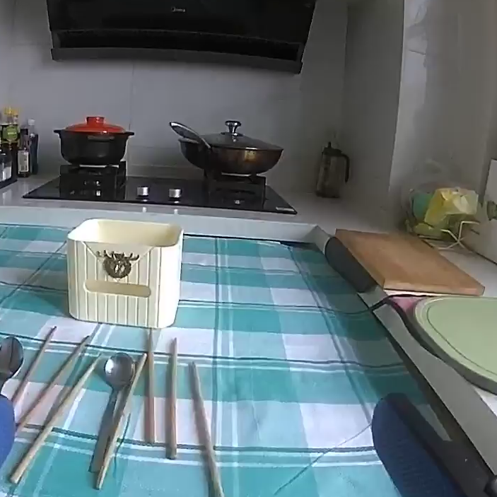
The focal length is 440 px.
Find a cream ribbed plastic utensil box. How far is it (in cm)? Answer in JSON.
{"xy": [122, 269], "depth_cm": 60.1}
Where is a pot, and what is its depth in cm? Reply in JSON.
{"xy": [228, 153], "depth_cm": 118.5}
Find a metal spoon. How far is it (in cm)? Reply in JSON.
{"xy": [119, 367], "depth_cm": 49.9}
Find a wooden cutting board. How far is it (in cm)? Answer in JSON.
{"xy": [397, 259], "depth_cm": 77.2}
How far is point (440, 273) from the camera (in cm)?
70.9
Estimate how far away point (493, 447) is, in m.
0.337
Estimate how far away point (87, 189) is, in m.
1.254
